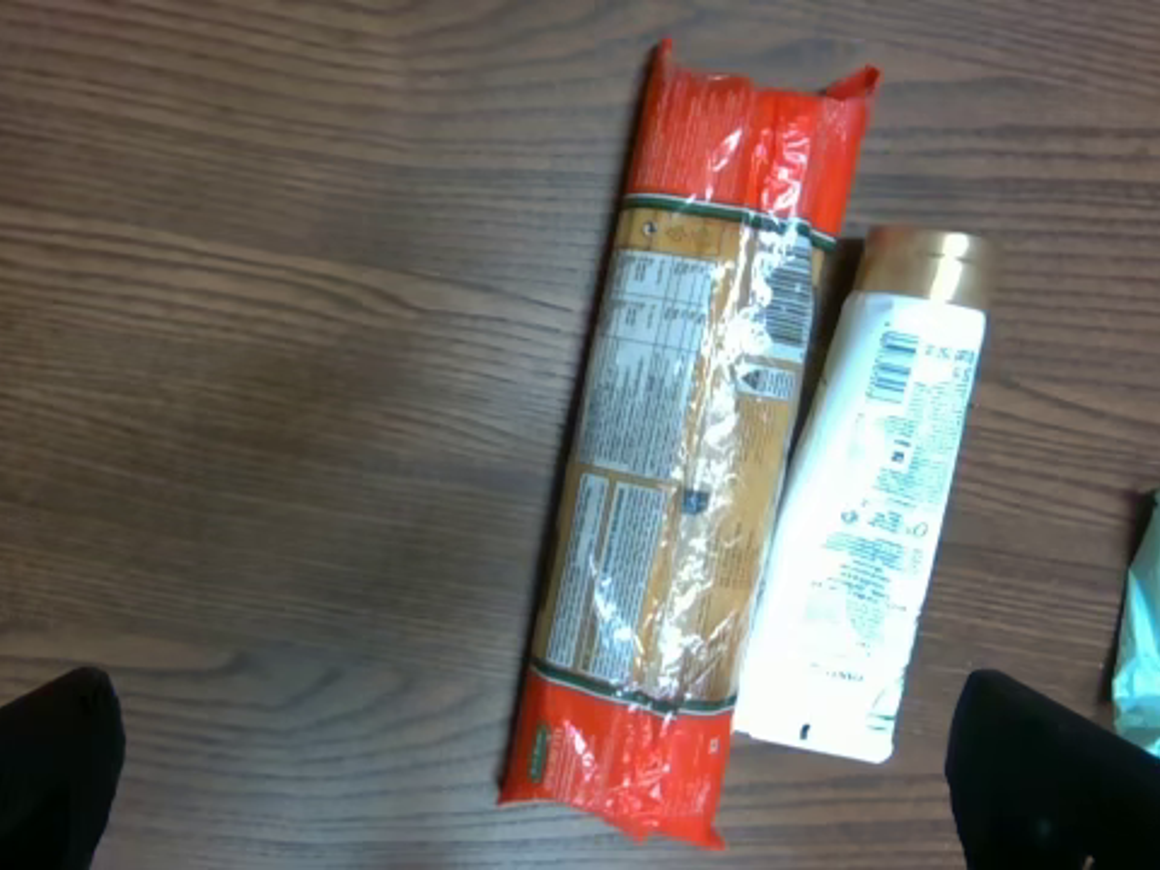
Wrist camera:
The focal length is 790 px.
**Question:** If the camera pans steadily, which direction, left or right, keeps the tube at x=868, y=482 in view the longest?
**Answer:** right

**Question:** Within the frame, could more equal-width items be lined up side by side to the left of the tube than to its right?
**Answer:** yes

